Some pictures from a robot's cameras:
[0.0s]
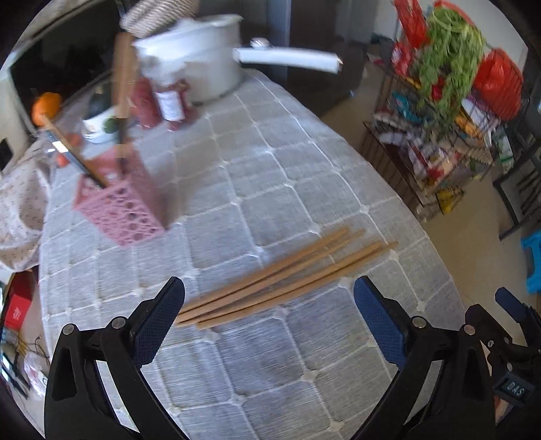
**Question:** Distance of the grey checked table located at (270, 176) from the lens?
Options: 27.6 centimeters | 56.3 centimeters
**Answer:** 27.6 centimeters

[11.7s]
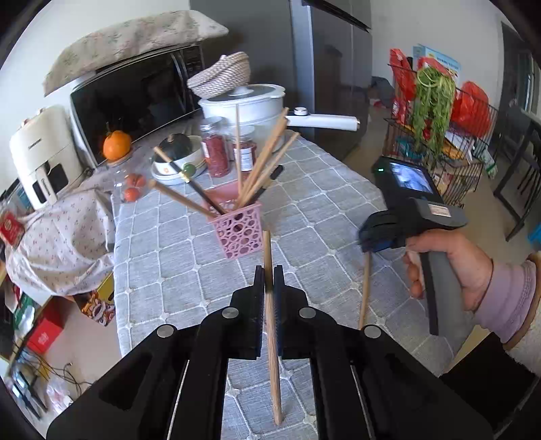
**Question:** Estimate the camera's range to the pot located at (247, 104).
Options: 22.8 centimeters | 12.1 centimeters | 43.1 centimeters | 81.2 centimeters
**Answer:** 43.1 centimeters

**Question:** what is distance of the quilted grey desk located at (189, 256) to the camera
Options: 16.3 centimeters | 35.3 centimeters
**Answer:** 35.3 centimeters

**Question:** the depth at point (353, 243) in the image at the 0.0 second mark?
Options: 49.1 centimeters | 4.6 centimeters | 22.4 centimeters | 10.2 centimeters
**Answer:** 22.4 centimeters

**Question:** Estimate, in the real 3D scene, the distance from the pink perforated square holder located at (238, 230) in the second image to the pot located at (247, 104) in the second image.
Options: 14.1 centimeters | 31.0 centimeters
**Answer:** 31.0 centimeters

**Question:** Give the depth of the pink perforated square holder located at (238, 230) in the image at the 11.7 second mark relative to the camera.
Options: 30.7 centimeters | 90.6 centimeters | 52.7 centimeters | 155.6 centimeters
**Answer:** 30.7 centimeters

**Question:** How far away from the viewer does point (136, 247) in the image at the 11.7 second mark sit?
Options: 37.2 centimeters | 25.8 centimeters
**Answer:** 37.2 centimeters

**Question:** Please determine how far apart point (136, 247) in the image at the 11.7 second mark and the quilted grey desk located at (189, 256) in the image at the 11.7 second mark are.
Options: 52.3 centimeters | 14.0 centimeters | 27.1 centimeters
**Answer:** 14.0 centimeters

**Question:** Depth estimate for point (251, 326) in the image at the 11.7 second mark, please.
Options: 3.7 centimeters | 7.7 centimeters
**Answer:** 7.7 centimeters

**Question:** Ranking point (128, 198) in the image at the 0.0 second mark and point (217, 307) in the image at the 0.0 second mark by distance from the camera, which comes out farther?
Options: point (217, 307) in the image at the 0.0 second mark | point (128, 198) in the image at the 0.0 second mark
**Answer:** point (217, 307) in the image at the 0.0 second mark

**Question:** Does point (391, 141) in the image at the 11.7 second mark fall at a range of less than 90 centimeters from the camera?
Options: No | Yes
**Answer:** Yes

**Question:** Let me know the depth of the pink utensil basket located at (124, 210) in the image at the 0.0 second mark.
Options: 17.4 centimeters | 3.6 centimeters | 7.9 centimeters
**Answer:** 17.4 centimeters

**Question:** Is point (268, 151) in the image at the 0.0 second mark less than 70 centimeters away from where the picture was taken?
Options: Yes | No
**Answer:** Yes

